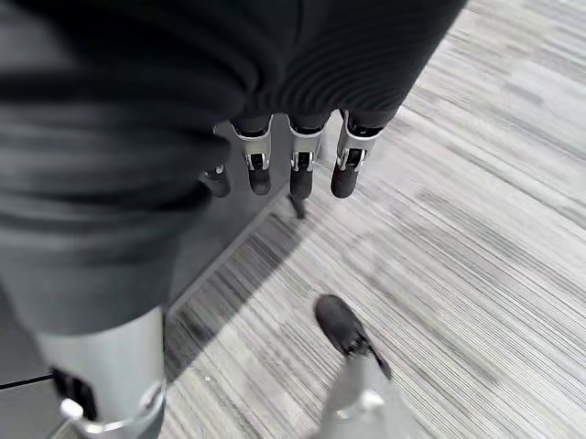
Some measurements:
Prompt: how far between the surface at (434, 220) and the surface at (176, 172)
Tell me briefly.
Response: About 604 millimeters.

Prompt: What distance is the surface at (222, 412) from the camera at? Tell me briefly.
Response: Approximately 540 millimeters.

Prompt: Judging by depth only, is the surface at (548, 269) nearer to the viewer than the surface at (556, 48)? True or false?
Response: True.

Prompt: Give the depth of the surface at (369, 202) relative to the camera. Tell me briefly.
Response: About 606 millimeters from the camera.

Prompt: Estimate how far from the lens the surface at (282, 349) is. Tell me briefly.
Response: It's roughly 551 millimeters from the lens.

